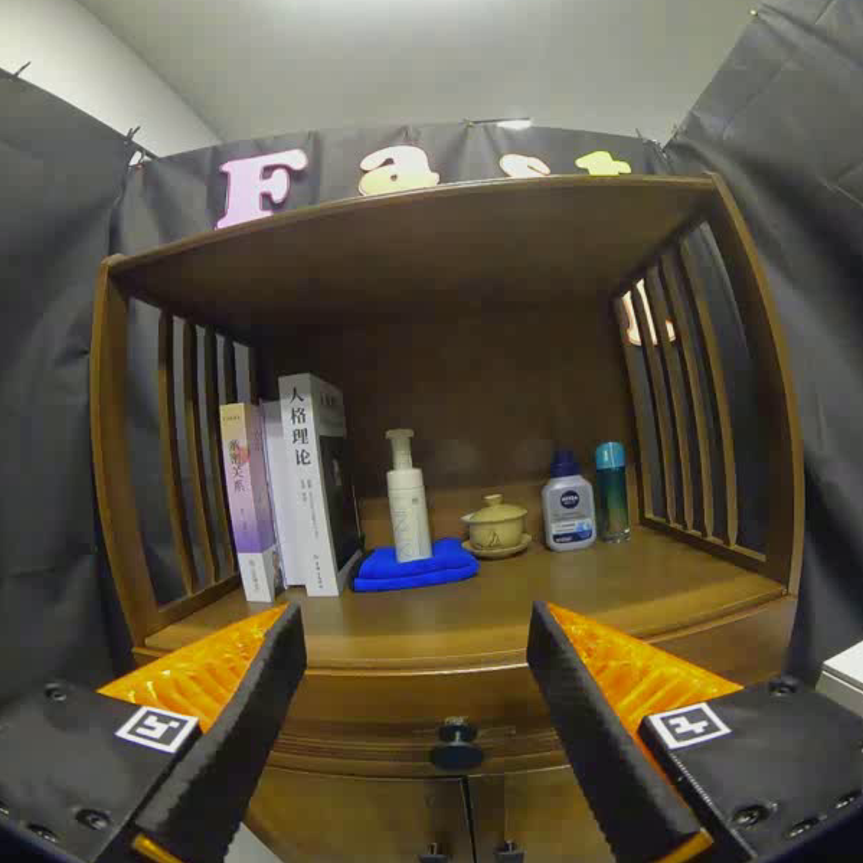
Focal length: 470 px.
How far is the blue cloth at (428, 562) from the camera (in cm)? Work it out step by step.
Real size ≈ 12.3 cm
Edges: (357, 572), (473, 557)
Size in the image = √((473 - 357)² + (572 - 557)²) = 117 px
Distance from the camera = focal length × real size / size in the image = 470 × 12.3 / 117 = 49.4 cm
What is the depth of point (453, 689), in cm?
27.0
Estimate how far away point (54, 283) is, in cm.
81.9
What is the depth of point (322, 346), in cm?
66.6
